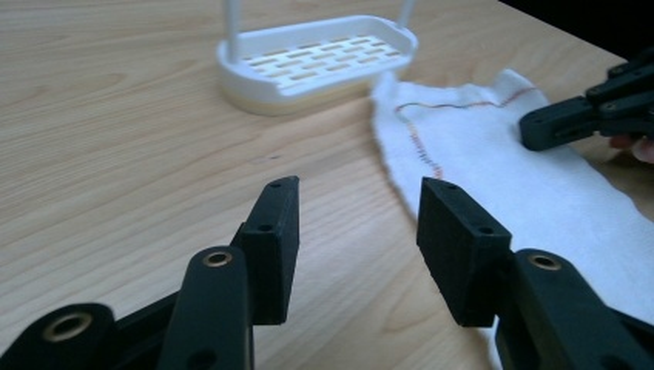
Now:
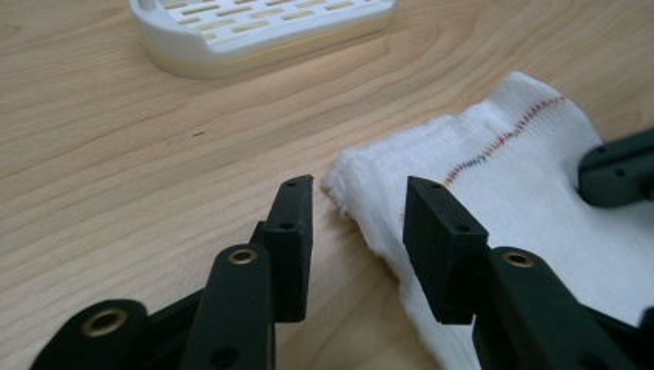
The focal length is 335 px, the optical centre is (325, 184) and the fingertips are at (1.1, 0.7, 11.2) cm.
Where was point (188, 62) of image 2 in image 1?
[261, 102]
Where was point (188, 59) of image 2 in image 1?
[261, 100]
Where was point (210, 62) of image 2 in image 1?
[277, 103]
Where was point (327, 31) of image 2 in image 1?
[361, 80]
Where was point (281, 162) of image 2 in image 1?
[341, 179]
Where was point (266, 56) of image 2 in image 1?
[317, 98]
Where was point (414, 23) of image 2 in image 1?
[425, 74]
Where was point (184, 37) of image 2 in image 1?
[260, 84]
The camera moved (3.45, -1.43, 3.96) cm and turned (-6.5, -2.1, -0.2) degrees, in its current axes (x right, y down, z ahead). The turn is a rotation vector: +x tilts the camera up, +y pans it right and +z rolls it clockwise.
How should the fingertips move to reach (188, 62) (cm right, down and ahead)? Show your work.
In image 1: (261, 102)
Lens distortion: small
Corrected for the turn = (261, 102) rotated by (6.5, 2.1, 0.2) degrees = (272, 61)
Parallax in x = 272 - 188 = 84 px
Pixels from centre = 272 - 325 = -53 px
Depth = (focal length × move right - pixels from centre × move ahead) / parallax = (335 × 3.45 - (-53) × 3.96) / 84 = (1155.75 - (-209.88)) / 84 = 1365.63 / 84 = 16.3 cm
Right of the camera = (x - centre x) × depth / focal length = (188 - 325) × 16.3 / 335 = -6.7 cm
Down from the camera = (y - centre y) × depth / focal length = (62 - 184) × 16.3 / 335 = -5.9 cm
From the fingertips = (right, down, depth) - fingertips = (-6.7, -5.9, 16.3) - (1.1, 0.7, 11.2) = (-7.8, -6.6, 5.1) cm
Would closing now pinch that exact spot? no
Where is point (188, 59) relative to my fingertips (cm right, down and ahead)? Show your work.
In image 1: (261, 100)
Lens distortion: small
Corrected for the turn = (261, 100) rotated by (6.5, 2.1, 0.2) degrees = (272, 59)
Parallax in x = 272 - 188 = 84 px
Pixels from centre = 272 - 325 = -53 px
Depth = (focal length × move right - pixels from centre × move ahead) / parallax = (335 × 3.45 - (-53) × 3.96) / 84 = (1155.75 - (-209.88)) / 84 = 1365.63 / 84 = 16.3 cm
Right of the camera = (x - centre x) × depth / focal length = (188 - 325) × 16.3 / 335 = -6.7 cm
Down from the camera = (y - centre y) × depth / focal length = (59 - 184) × 16.3 / 335 = -6.1 cm
From the fingertips = (right, down, depth) - fingertips = (-6.7, -6.1, 16.3) - (1.1, 0.7, 11.2) = (-7.8, -6.8, 5.1) cm
Would closing now pinch that exact spot? no
